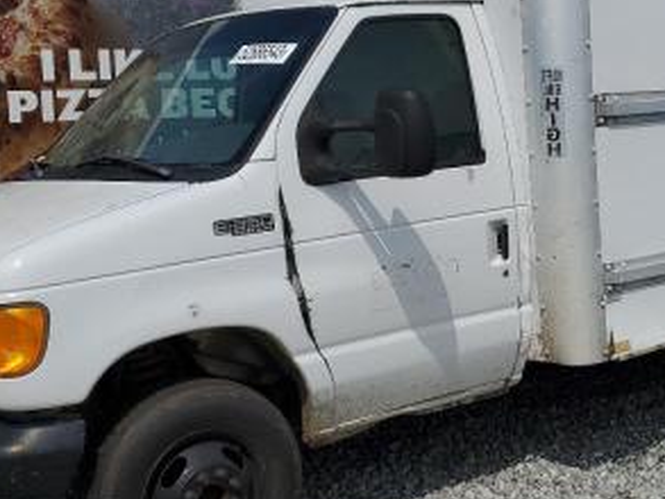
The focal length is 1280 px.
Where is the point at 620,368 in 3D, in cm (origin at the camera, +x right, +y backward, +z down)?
(169, -740, 70)

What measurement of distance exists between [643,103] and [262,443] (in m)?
2.15

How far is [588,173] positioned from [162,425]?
6.46 ft

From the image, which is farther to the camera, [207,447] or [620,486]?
[620,486]

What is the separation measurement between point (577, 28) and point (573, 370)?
286 centimetres

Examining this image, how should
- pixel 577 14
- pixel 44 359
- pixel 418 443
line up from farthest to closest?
1. pixel 418 443
2. pixel 577 14
3. pixel 44 359

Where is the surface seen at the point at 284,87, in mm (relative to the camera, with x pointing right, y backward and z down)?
(-172, -4728, -595)

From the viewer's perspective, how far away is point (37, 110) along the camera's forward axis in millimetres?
7804

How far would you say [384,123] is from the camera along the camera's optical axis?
14.6ft

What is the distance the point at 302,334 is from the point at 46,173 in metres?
1.28

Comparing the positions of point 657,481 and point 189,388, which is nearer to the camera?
point 189,388

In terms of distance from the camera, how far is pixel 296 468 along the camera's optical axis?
4.64 metres

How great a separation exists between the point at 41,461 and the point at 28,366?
0.31 meters

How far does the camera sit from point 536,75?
5.06m

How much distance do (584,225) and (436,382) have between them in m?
0.86

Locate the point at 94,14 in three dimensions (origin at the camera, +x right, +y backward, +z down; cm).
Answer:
(-145, -800, -144)

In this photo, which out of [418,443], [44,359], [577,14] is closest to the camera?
[44,359]

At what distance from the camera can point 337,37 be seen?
4.86 metres

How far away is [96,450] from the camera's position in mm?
4488

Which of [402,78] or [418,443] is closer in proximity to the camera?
[402,78]

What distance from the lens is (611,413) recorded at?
21.3 ft

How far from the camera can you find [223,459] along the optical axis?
4.49m

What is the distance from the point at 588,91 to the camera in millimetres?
5070
